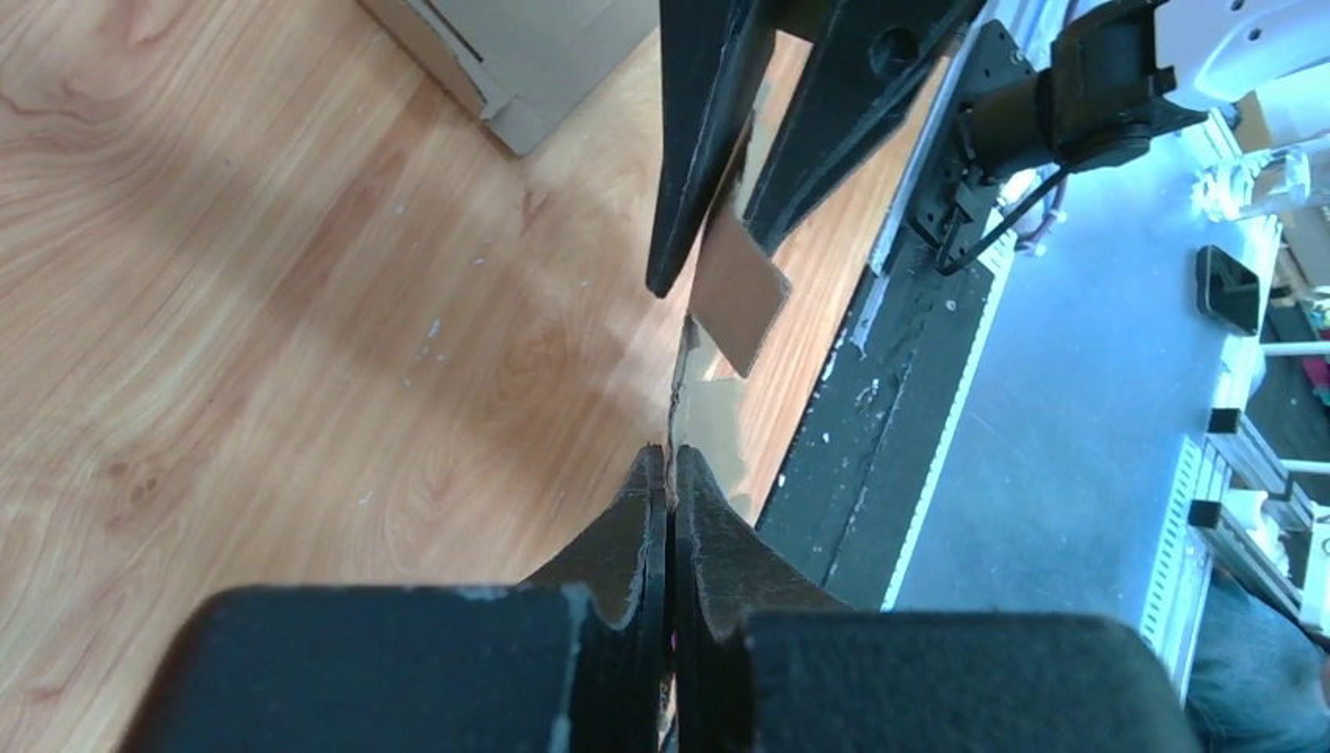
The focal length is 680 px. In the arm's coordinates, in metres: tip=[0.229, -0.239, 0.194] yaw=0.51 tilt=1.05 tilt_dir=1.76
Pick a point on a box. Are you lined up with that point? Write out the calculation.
Box: pixel (519, 55)
Where the gripper would land if lowered vertically: (470, 445)
Gap right in the picture ≈ 0.015 m
Gap up in the picture ≈ 0.189 m
Picture right, in the arm's axes = (cos(yaw), sin(yaw)) = (cos(0.51), sin(0.51)) = (0.873, 0.488)
Picture up, in the arm's axes = (-sin(yaw), cos(yaw)) = (-0.488, 0.873)
Move = gap right × picture right + gap up × picture up = 0.015 × (0.873, 0.488) + 0.189 × (-0.488, 0.873) = (-0.079, 0.172) m
New position = tip + move = (0.229, -0.239) + (-0.079, 0.172) = (0.150, -0.067) m
Distance to move = √((-0.079)² + 0.172²) = 0.189 m
Lined up (within 0.02 m)? 0.189 ≥ 0.02, so no
